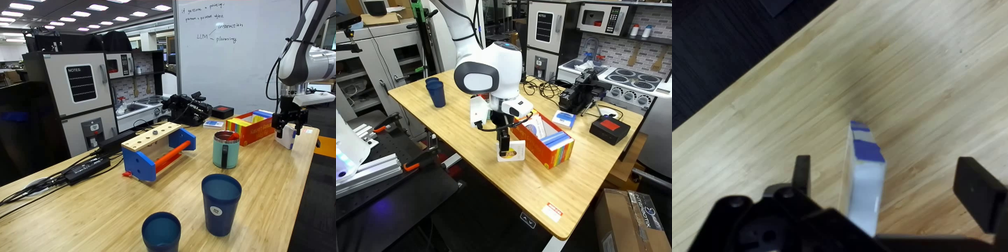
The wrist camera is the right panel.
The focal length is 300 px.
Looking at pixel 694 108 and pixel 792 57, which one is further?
pixel 694 108

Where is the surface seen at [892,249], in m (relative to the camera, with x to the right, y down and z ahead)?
(0.015, 0.035, 0.085)

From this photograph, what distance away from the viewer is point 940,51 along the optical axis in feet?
0.67

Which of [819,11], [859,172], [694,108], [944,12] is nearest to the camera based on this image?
[859,172]

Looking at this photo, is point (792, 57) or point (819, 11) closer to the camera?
point (792, 57)

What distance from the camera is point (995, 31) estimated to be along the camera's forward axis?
20.2cm

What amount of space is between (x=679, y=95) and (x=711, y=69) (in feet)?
0.49

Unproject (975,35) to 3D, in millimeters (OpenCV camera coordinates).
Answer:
(89, -59, 202)

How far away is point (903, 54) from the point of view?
0.670ft

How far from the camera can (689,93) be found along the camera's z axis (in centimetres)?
103.6

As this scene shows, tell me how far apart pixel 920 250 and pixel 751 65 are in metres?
1.01

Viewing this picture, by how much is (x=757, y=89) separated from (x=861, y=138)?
86 mm

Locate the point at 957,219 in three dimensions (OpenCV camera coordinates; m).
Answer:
(0.090, 0.071, 0.232)

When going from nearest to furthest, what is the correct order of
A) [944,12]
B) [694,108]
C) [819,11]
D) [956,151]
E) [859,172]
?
[859,172], [944,12], [956,151], [819,11], [694,108]

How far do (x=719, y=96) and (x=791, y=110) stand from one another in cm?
5.2

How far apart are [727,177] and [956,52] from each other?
186 mm

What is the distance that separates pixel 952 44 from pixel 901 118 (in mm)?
58

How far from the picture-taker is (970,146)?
218mm

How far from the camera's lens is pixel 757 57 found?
100.6 centimetres

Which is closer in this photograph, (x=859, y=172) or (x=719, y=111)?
(x=859, y=172)

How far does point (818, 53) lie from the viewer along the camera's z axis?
204mm

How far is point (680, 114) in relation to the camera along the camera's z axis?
41.46 inches

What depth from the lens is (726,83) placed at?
102.5 cm
